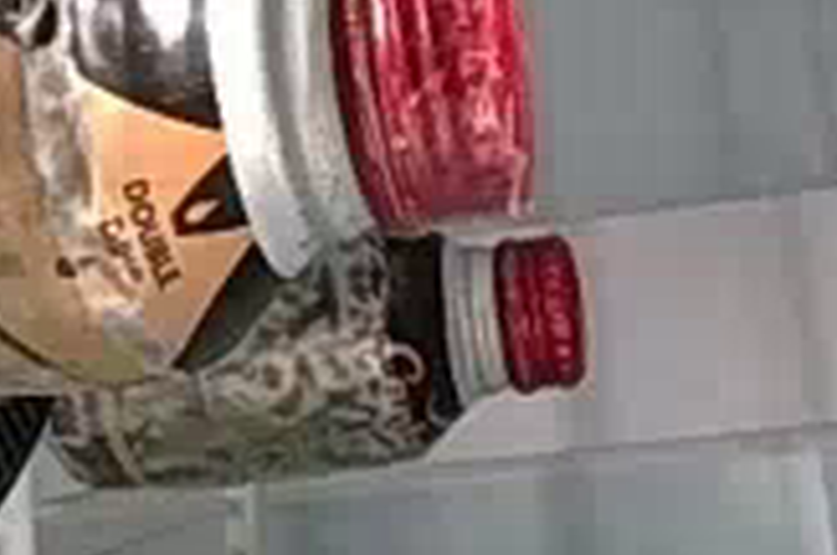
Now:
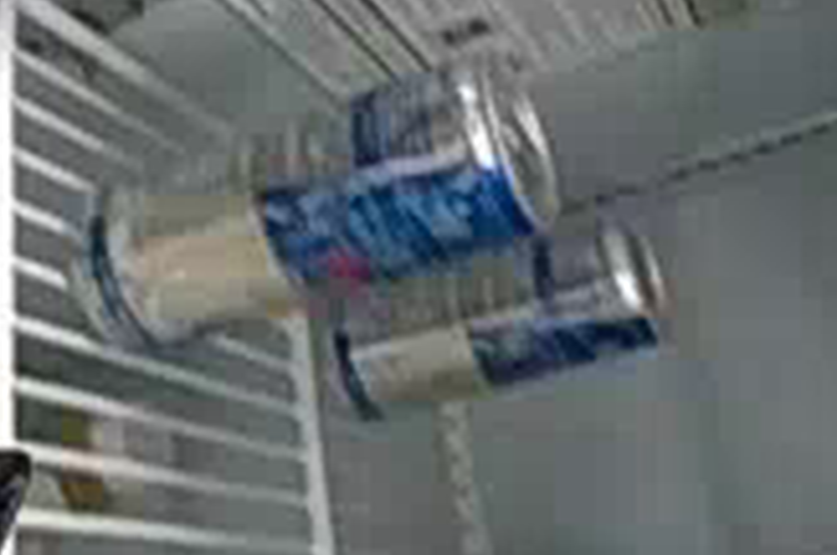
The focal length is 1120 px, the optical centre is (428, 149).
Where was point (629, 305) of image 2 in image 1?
out of view
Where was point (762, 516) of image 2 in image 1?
[566, 162]
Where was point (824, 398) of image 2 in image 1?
[659, 35]
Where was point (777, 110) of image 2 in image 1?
out of view
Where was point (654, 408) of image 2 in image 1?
hidden
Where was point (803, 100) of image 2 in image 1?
out of view
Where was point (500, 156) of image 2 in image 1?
out of view
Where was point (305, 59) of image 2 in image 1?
out of view
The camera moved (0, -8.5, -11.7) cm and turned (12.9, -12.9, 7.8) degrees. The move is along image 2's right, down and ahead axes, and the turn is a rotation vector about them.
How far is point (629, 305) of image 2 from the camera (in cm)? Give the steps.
Same point in image 1: out of view, so can't triangulate
Estimated depth ≈ 40.8 cm
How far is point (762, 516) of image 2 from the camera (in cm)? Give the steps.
Same point in image 1: (566, 162)
Lens distortion: small
With the camera's turn undone = (566, 162) rotated by (-12.9, 12.9, -7.8) degrees = (861, 389)
Disparity in y = 389 − 516 = -127 px
Pixels from centre = 389 − 149 = 240 px
Depth = (focal length × move down − pixels from centre × move ahead) / disparity = (1120 × (-8.5) − 240 × (-11.7)) / (-127) = (-9520 − (-2808)) / (-127) = -6712 / (-127) = 52.9 cm
